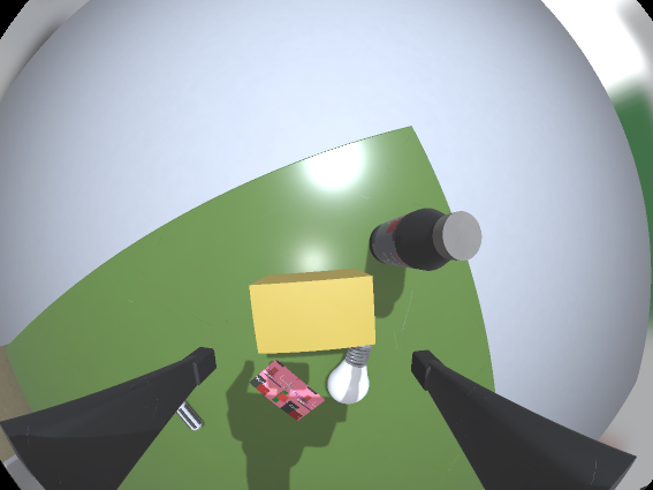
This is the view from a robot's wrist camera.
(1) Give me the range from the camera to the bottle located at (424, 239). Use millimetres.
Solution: The bottle located at (424, 239) sits about 154 mm away.
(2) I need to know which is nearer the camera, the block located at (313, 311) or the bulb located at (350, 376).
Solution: The closer one is the block.
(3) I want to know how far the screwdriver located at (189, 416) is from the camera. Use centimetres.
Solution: I'd estimate 24.5 cm.
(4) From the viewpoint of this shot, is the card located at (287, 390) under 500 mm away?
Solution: Yep
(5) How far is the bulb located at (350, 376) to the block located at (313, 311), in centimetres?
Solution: It comes to 10.5 cm.
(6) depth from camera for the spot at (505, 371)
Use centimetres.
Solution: About 100.6 cm from the camera.
